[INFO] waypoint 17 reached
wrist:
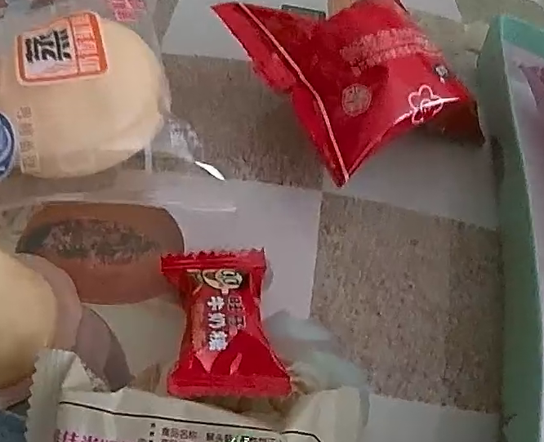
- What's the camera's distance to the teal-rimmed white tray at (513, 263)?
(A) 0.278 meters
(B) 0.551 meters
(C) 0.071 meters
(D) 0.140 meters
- (D) 0.140 meters
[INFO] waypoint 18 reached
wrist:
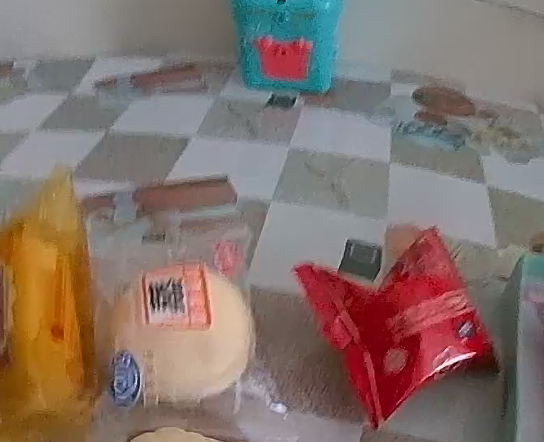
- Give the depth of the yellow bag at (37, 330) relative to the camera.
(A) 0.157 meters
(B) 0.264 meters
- (A) 0.157 meters
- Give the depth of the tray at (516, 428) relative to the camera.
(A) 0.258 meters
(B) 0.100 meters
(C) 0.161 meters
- (C) 0.161 meters
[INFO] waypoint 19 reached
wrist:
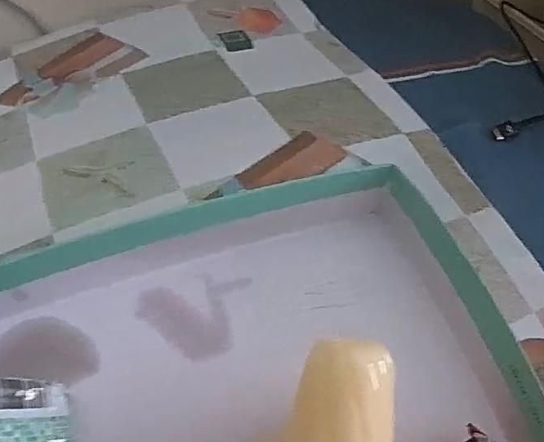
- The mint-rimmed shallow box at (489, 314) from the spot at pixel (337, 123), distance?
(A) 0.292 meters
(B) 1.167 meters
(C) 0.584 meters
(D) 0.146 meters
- (D) 0.146 meters
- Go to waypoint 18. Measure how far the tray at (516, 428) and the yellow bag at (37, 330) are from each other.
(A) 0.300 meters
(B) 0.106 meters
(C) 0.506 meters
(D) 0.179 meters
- (D) 0.179 meters
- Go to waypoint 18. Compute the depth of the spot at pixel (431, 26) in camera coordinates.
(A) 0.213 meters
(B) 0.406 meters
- (B) 0.406 meters
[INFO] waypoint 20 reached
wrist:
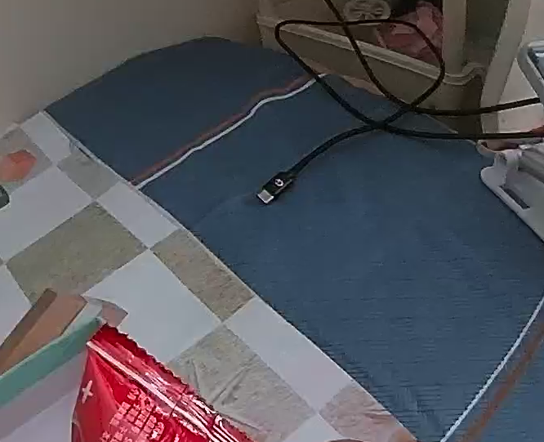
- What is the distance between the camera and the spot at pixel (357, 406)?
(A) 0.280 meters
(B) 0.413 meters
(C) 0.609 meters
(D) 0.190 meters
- (D) 0.190 meters
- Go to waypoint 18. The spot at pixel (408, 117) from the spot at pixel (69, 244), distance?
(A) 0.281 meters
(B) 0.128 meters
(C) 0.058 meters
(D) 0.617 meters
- (A) 0.281 meters
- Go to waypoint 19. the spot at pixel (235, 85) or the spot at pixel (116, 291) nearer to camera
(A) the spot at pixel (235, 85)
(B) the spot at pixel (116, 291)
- (B) the spot at pixel (116, 291)
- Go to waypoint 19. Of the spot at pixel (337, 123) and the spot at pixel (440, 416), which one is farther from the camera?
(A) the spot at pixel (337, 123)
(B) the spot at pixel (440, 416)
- (A) the spot at pixel (337, 123)
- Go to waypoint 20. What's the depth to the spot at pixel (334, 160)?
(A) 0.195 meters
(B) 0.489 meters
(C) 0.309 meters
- (C) 0.309 meters
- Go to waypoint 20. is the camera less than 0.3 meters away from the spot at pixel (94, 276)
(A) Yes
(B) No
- (A) Yes
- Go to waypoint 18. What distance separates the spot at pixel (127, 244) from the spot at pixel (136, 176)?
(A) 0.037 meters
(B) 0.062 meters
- (B) 0.062 meters
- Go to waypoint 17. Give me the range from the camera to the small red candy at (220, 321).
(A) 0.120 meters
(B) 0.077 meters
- (A) 0.120 meters
